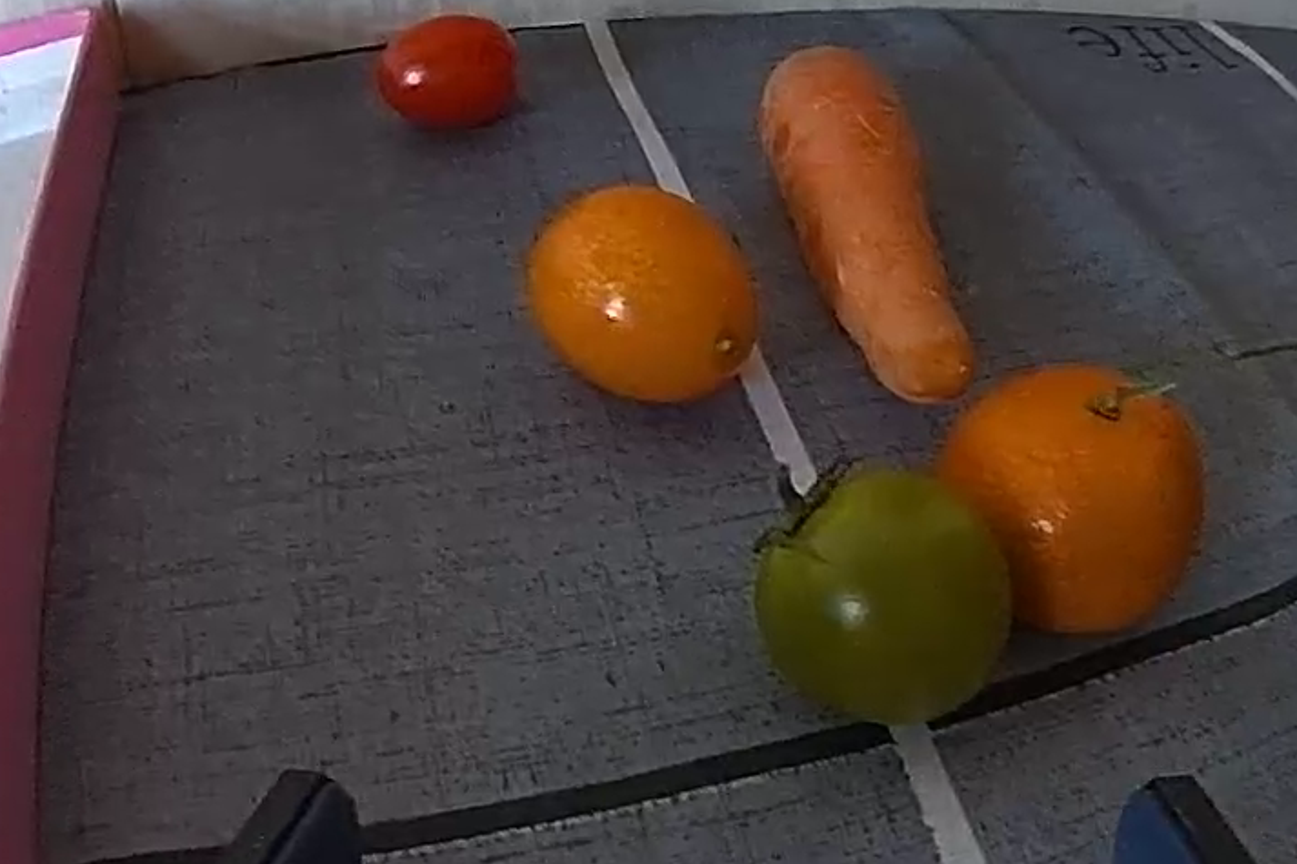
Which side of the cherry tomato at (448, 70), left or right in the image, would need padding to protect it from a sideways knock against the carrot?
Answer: Right.
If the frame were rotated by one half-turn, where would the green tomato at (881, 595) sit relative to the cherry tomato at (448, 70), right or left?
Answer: Left.
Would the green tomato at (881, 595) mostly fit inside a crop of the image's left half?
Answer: No.
